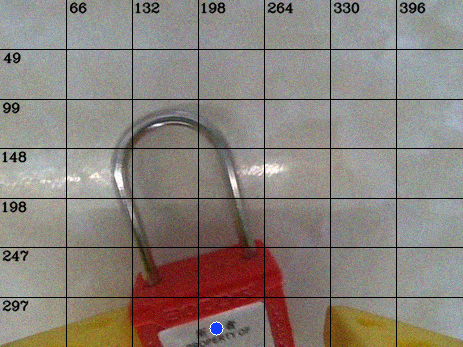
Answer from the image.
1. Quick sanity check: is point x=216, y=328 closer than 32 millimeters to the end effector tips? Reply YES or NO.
YES
